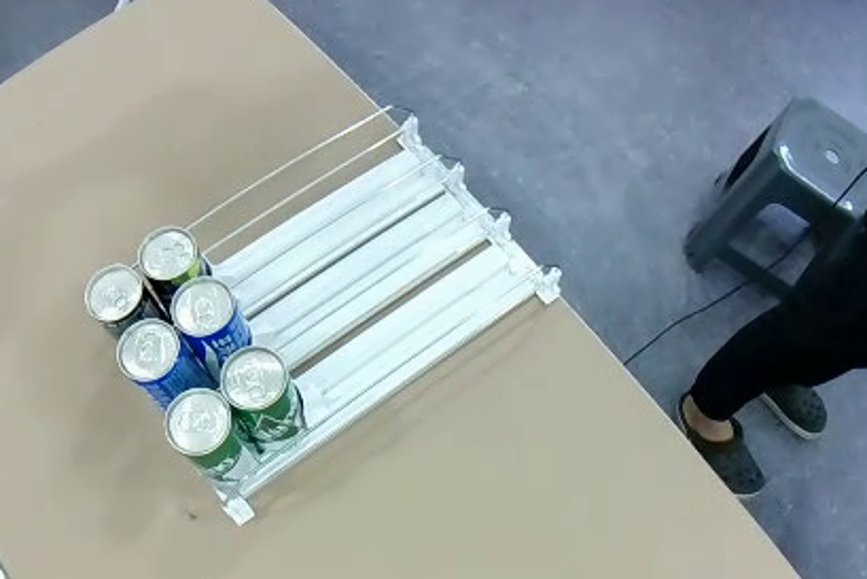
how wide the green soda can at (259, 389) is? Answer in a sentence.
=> To grasp the green soda can at (259, 389), the gripper must open about 5.1 cm.
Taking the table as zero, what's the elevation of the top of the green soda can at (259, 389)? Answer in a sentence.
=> Measured up from the table, the highest point of the green soda can at (259, 389) is at 14.3 cm.
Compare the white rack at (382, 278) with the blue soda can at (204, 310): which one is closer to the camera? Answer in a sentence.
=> Comparing the white rack at (382, 278) and the blue soda can at (204, 310), the smaller distance from the camera belongs to the blue soda can.
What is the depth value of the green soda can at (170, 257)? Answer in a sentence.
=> The range from the camera to the green soda can at (170, 257) is 61.1 cm.
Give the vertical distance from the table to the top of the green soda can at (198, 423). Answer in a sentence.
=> Measured up from the table, the highest point of the green soda can at (198, 423) is at 14.4 cm.
